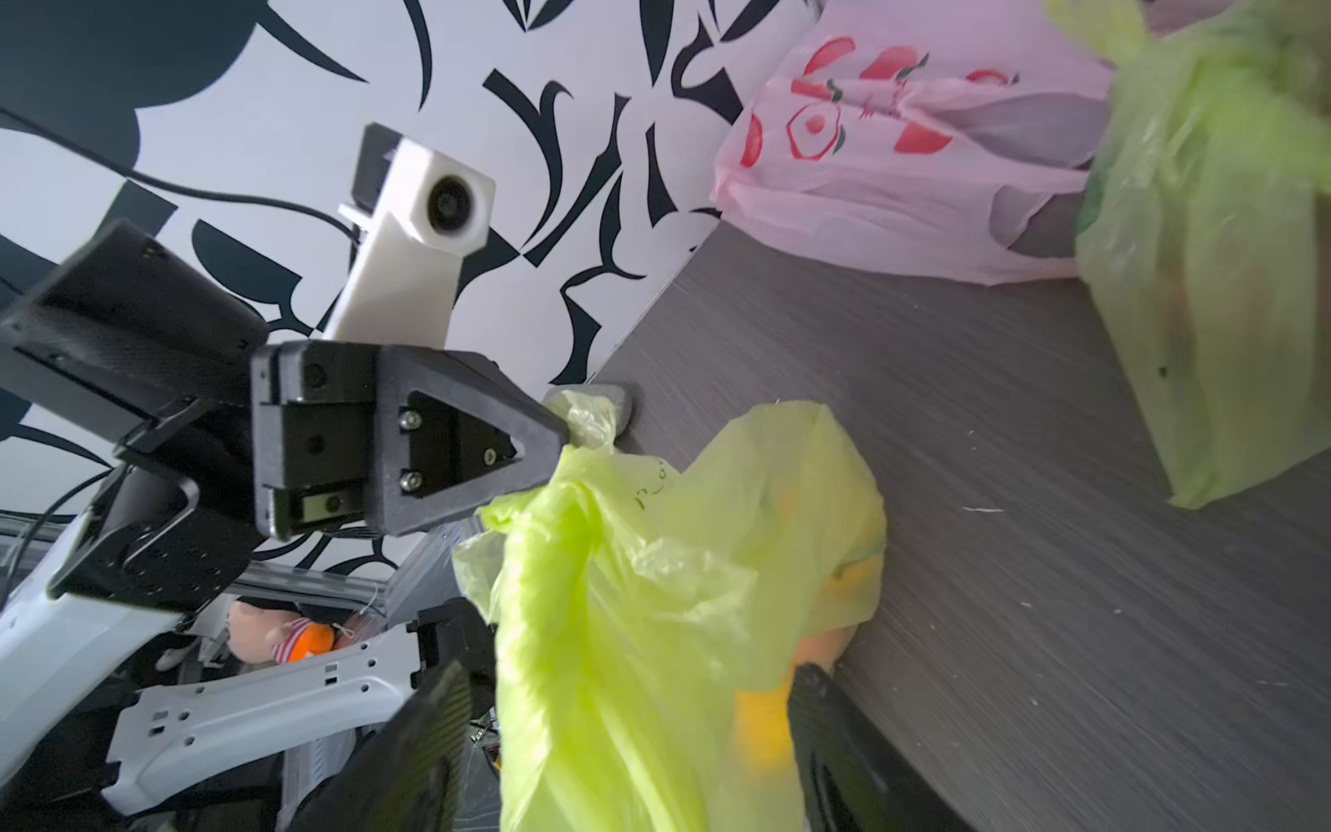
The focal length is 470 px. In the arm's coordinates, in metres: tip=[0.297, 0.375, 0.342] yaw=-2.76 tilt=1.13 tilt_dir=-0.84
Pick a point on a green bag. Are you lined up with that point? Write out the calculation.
Green bag: pixel (1185, 84)
Where the gripper would land if lowered vertically: (919, 717)
Gap right in the image ~ 0.196 m
Gap up in the image ~ 0.223 m
Image right, in the arm's axes = (cos(yaw), sin(yaw)) = (cos(-2.76), sin(-2.76)) = (-0.928, -0.372)
Image up, in the arm's axes = (-sin(yaw), cos(yaw)) = (0.372, -0.928)
Move = gap right * image right + gap up * image up = 0.196 * (-0.928, -0.372) + 0.223 * (0.372, -0.928) = (-0.099, -0.280) m
Goal = tip + move = (0.297, 0.375) + (-0.099, -0.280) = (0.198, 0.095) m
Length of the move = sqrt((-0.099)**2 + (-0.280)**2) = 0.297 m
Lined up (within 0.02 m)? 0.297 >= 0.02, so no
